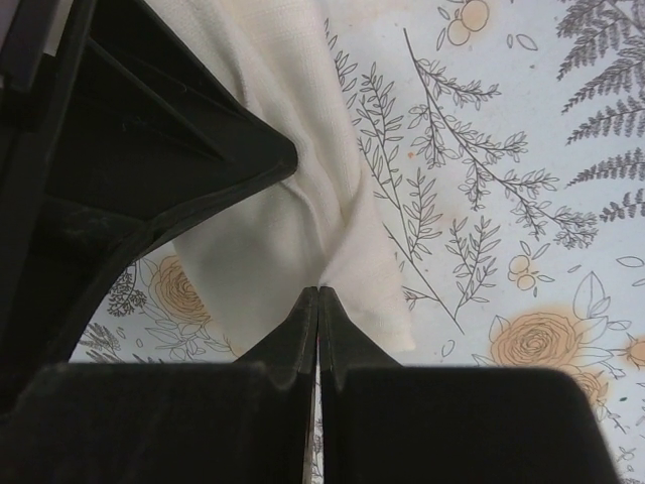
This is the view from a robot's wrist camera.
camera-to-spot at pixel (19, 286) distance - 68 mm.
estimated depth of the spot at pixel (481, 80) - 149 mm.
the spot at pixel (553, 141) distance from viewpoint - 157 mm.
